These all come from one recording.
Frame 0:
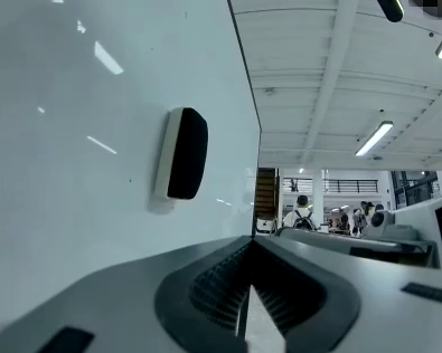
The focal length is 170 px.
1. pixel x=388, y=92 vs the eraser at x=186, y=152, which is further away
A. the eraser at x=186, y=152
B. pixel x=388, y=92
B.
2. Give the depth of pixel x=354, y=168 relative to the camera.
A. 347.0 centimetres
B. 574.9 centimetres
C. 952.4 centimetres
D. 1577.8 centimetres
A.
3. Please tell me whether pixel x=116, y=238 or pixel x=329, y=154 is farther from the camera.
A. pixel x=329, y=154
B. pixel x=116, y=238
A.
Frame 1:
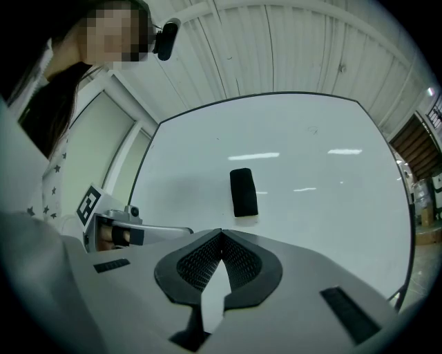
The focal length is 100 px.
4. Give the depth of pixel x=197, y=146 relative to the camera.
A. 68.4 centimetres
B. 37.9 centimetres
B.
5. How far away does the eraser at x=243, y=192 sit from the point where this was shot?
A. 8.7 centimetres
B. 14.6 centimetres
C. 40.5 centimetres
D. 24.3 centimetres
D.
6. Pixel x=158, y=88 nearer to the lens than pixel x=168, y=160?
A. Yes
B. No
B.
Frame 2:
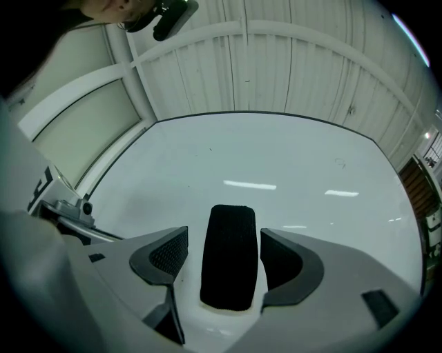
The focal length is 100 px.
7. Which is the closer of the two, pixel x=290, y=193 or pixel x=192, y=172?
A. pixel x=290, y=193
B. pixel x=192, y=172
A.
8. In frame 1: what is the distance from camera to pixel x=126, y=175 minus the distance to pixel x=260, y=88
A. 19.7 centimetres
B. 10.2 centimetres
A.
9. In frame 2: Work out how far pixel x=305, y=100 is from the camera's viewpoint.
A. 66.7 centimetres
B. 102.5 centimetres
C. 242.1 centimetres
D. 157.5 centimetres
B.
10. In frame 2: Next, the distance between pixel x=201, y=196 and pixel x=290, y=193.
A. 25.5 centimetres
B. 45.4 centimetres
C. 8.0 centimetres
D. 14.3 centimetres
D.
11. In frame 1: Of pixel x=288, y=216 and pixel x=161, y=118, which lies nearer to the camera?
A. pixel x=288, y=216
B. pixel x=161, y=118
A.
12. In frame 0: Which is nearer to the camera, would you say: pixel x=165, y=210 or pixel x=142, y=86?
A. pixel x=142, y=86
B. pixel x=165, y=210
A.
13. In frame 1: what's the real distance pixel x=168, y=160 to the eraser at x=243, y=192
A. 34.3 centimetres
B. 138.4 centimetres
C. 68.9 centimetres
A.
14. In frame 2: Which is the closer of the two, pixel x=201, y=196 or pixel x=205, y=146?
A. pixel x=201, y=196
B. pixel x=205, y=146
A.
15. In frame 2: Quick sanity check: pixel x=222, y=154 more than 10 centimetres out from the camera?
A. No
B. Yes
B.
